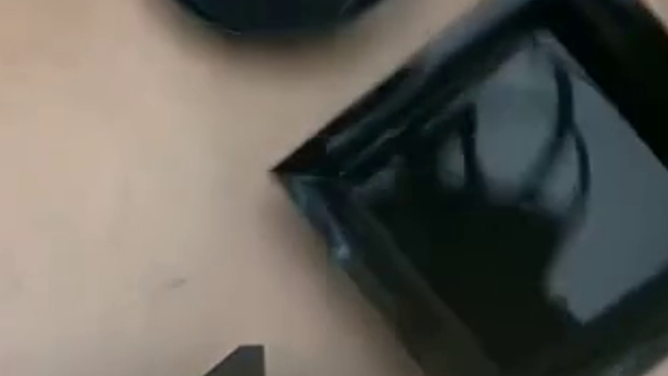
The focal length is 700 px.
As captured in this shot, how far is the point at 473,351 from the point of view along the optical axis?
104 millimetres

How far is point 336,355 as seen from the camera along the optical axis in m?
0.118

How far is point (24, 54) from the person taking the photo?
12.1 cm

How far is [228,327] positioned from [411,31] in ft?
0.244

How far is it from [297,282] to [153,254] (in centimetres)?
2.5

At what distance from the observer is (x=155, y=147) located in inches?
4.82

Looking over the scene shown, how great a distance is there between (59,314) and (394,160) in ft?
0.199

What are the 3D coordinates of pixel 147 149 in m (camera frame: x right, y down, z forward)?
(-0.033, -0.007, 0.122)

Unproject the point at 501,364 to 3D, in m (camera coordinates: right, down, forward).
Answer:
(0.027, 0.029, 0.113)

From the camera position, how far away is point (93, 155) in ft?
0.387

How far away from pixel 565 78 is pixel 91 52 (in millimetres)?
82

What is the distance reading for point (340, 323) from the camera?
121 millimetres

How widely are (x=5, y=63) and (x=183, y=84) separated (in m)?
0.031

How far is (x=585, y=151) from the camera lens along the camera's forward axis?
0.390ft

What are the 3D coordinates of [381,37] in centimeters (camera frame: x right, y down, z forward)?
(0.9, -3.0, 14.7)

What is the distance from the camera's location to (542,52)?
0.121 metres

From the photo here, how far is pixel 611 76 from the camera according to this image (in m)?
0.119

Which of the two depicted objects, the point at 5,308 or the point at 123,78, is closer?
the point at 5,308
